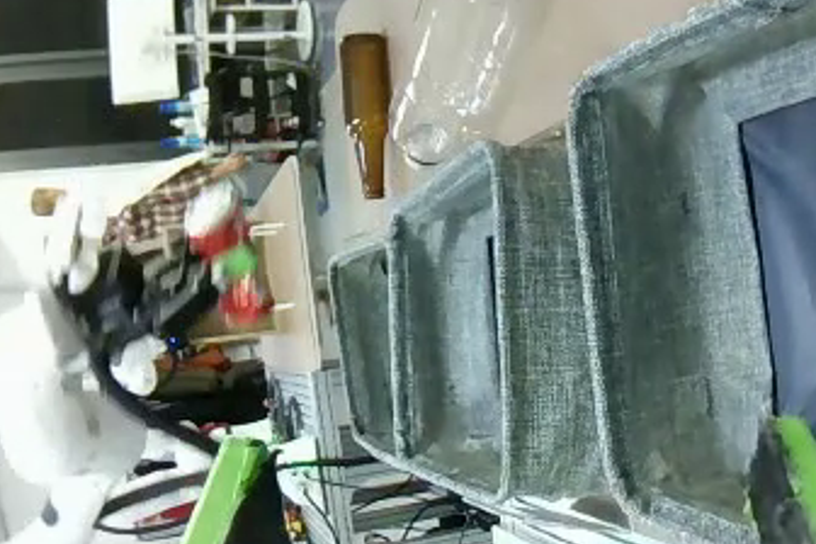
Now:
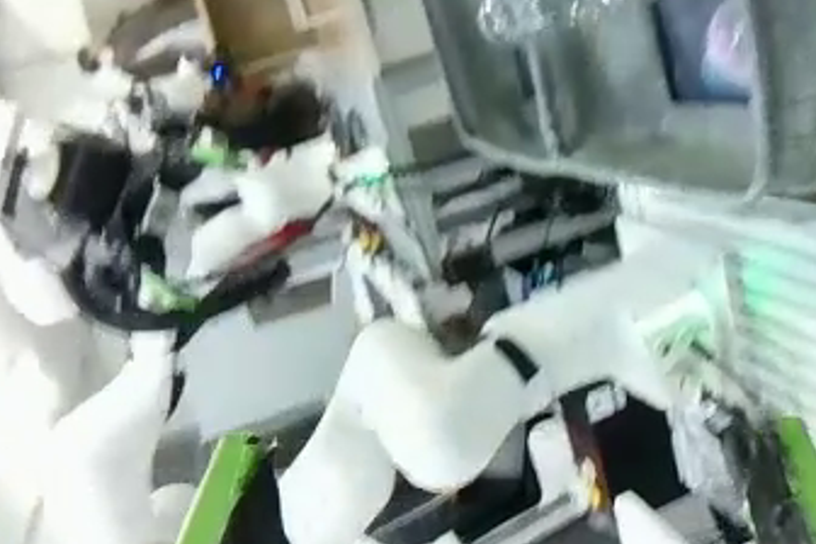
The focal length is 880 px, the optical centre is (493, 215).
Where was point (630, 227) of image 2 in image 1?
[502, 535]
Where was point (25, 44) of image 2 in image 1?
[3, 270]
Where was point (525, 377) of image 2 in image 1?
out of view
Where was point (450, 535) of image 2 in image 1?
out of view
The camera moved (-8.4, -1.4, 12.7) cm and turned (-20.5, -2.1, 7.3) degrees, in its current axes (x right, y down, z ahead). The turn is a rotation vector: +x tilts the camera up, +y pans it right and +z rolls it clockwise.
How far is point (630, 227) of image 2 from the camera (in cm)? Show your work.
Same point in image 1: (502, 535)
Lens distortion: too large to triangulate
Estimated depth ≈ 109.1 cm
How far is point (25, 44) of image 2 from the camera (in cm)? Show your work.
Same point in image 1: (3, 270)
Lens distortion: too large to triangulate
Estimated depth ≈ 513.8 cm
